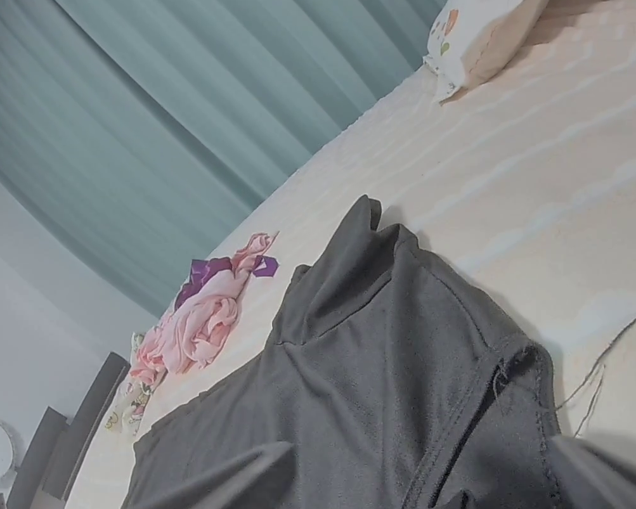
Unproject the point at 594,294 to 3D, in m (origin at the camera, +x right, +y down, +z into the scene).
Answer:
(0.110, 0.015, 0.101)

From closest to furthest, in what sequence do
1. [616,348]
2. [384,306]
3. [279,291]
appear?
[616,348] < [384,306] < [279,291]

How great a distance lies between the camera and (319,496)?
0.148 m

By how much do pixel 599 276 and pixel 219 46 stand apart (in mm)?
1720

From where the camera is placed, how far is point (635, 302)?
8.4 cm

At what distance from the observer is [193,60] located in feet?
4.820

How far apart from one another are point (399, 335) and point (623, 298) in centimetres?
11.1

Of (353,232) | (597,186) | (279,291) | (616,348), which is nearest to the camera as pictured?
(616,348)

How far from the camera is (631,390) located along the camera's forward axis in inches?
2.71

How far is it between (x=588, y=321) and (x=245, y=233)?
1.134m

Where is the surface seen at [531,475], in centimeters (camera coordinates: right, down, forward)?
(6.5, 7.2, 7.7)

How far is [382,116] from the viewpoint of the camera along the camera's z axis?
0.747 m

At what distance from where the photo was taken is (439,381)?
134mm

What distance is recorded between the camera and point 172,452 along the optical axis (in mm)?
349

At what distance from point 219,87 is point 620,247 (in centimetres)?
174.7

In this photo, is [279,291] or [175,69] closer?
[279,291]

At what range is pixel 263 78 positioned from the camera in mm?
1456

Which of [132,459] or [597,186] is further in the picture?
[132,459]

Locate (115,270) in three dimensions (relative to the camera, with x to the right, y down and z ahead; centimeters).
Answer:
(-163.7, 10.1, 255.2)

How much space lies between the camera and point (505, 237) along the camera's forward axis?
0.167 metres

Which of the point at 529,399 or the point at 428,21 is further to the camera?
the point at 428,21

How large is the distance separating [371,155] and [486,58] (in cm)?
23.9

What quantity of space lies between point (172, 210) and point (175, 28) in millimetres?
1010
